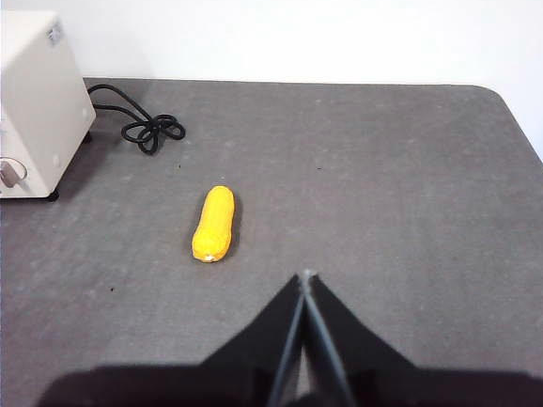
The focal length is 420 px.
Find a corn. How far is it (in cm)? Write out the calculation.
Pixel: (214, 224)
Edges: (199, 219), (233, 230)
Span in the image = sqrt((233 - 199)**2 + (230 - 219)**2) = 36 px
True span ~ 4.5 cm
Depth = focal length * true span / span in the image = 420 * 4.5 / 36 = 52.5 cm
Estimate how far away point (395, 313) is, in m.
0.492
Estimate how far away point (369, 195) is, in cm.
63.6
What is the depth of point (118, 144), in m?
0.704
